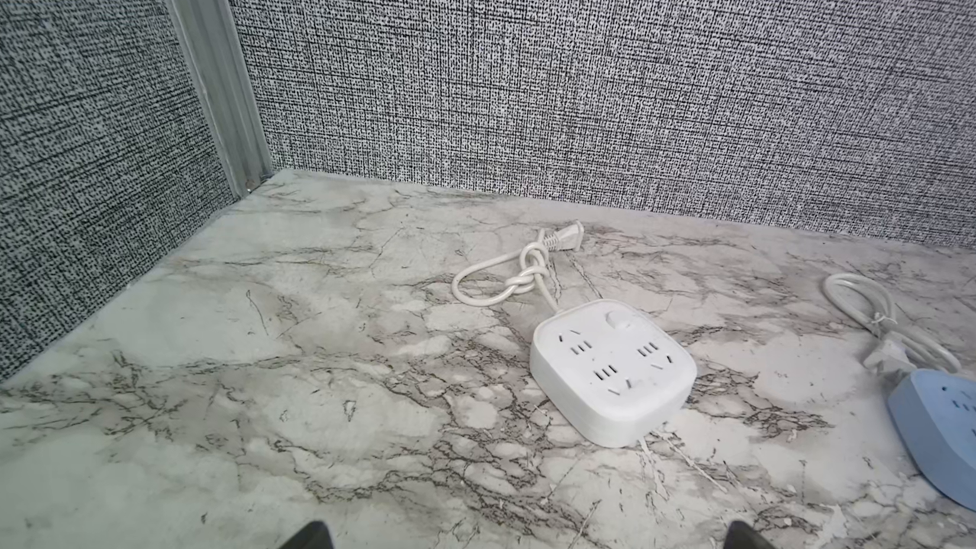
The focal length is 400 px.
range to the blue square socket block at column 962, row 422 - 263 millimeters
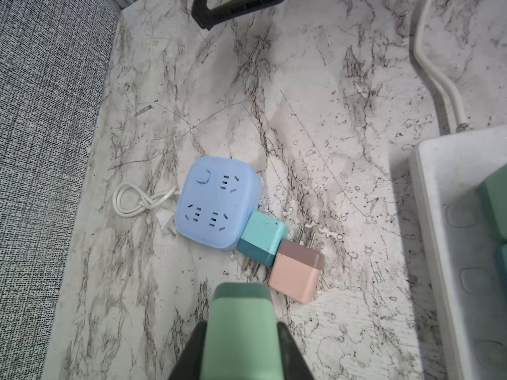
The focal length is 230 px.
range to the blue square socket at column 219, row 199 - 259 millimeters
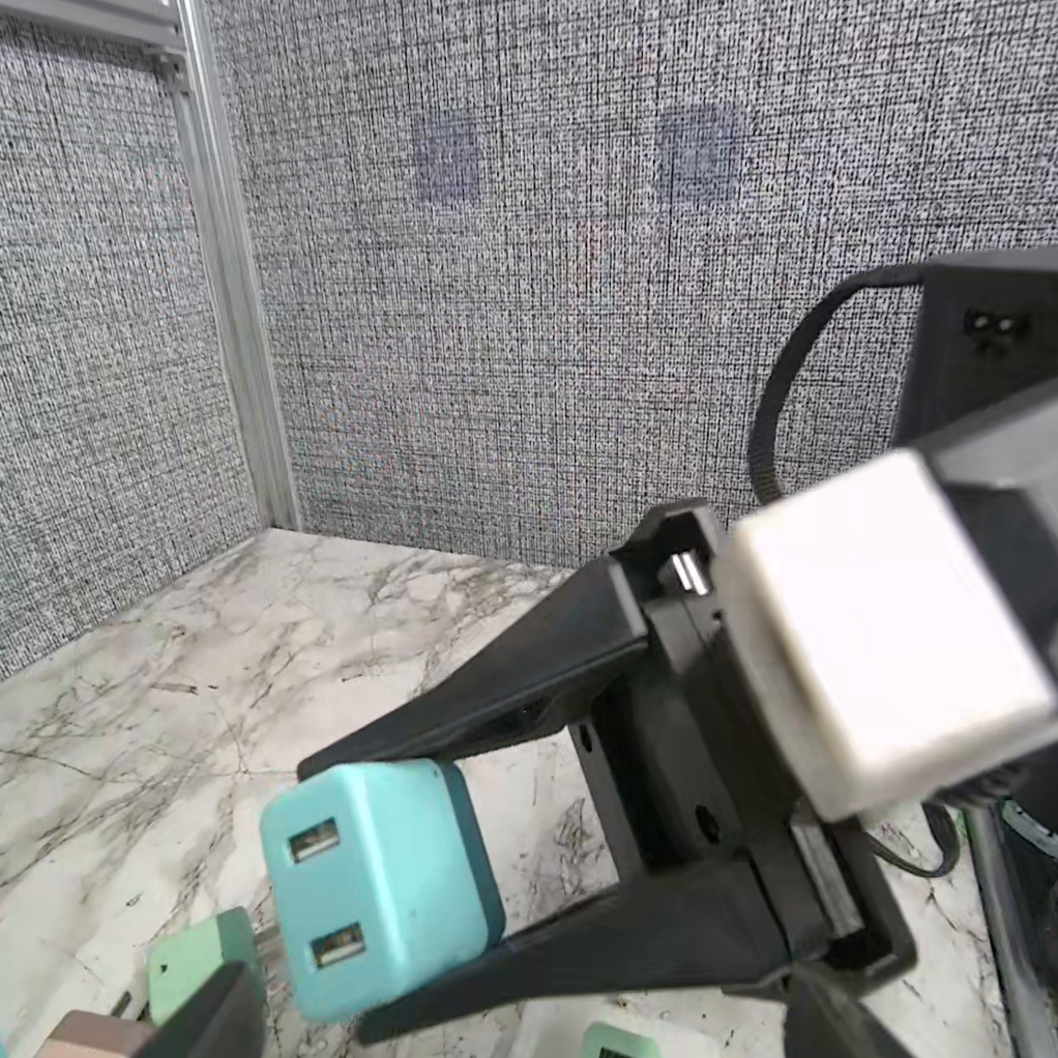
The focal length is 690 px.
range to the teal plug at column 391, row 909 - 124 millimeters
